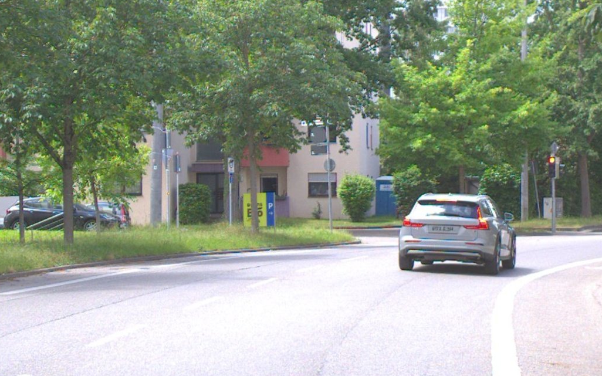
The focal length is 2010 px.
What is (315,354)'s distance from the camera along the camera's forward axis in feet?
63.2

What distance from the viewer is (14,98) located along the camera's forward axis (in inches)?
1670

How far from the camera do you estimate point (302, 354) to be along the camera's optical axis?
19180 millimetres

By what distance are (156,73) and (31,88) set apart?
9.39 feet

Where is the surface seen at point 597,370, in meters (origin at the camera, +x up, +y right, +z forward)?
(-1.71, 2.80, 19.13)

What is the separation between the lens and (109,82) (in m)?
43.6

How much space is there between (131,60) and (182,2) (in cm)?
268

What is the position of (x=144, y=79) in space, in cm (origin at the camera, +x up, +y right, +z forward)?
(233, -337, 4316)

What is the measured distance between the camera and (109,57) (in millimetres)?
44466

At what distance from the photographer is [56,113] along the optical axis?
41.8 m

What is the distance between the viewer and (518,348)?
69.8 ft

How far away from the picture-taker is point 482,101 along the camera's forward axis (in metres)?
79.6

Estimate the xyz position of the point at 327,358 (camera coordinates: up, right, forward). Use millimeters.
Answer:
(-1577, 241, 18723)

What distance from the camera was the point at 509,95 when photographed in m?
80.2

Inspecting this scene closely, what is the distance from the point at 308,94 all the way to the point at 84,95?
15.0 m
